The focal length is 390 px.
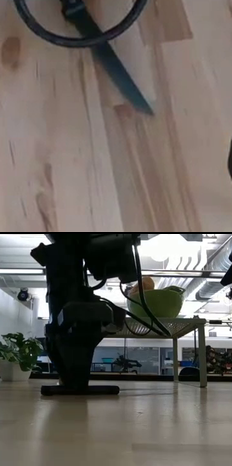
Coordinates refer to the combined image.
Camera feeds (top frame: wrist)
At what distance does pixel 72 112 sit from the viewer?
302 millimetres

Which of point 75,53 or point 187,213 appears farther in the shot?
point 75,53

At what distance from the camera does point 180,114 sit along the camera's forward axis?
1.017ft

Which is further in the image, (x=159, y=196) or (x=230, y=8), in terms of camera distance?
(x=230, y=8)

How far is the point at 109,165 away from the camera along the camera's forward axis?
0.955ft

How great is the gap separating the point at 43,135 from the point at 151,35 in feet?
0.407

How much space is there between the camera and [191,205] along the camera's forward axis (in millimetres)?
288

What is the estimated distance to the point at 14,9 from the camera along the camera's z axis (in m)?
0.330

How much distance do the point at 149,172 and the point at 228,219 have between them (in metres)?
0.062

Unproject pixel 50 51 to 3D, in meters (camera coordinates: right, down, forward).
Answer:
(-0.054, -0.053, 0.318)

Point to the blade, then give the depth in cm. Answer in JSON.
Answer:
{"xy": [116, 74], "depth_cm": 31.5}

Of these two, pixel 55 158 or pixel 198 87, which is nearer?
pixel 55 158

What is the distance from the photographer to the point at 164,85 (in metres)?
0.317

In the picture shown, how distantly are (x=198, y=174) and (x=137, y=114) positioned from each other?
0.061 m

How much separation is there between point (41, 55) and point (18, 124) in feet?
0.203

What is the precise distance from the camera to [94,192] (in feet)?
0.930

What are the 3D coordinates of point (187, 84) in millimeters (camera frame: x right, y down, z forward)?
(56, -26, 320)

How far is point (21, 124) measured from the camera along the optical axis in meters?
0.294
